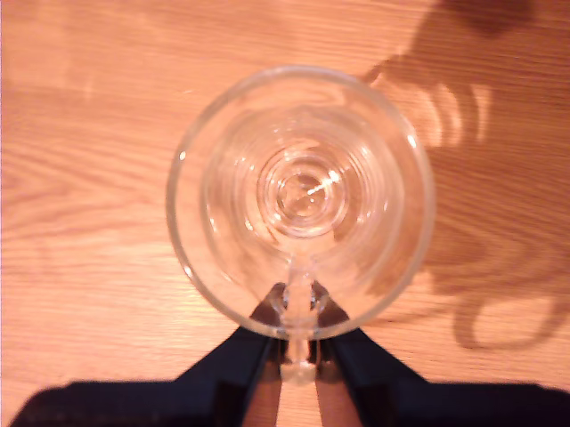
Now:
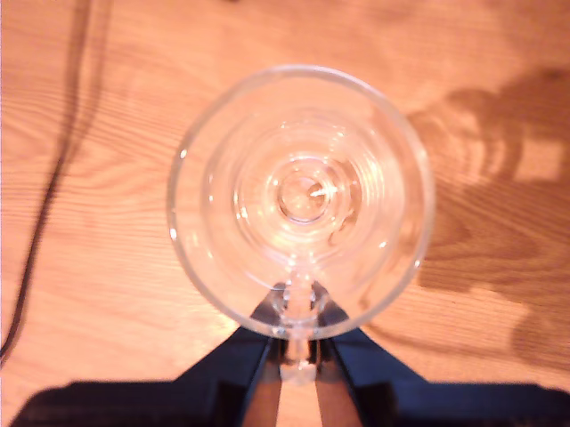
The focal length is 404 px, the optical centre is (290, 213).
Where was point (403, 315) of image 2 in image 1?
hidden
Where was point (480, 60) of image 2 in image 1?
[404, 19]
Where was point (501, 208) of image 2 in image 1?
[440, 204]
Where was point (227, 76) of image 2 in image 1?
[84, 57]
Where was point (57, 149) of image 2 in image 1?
out of view
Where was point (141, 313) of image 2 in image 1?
[17, 371]
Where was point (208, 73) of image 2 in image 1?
[59, 54]
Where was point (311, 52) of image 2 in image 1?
[190, 19]
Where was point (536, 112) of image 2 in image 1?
[475, 82]
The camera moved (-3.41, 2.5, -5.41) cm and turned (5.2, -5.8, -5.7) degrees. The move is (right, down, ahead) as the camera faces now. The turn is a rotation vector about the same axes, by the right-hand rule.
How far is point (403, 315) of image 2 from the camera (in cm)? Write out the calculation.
In image 1: hidden, so can't triangulate
Estimated depth: about 25.5 cm
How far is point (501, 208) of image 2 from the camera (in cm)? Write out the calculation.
In image 1: (440, 204)
Lens distortion: small
Corrected for the turn = (440, 204) rotated by (-5.2, 5.8, 5.7) degrees = (487, 259)
Disparity in y = 259 - 208 = 51 px
Pixels from centre = 259 - 213 = 46 px
Depth = (focal length * move down - pixels from centre * move ahead) / disparity = (404 * 2.5 - 46 * (-5.41)) / 51 = (1010 - (-248.86)) / 51 = 1258.86 / 51 = 24.7 cm
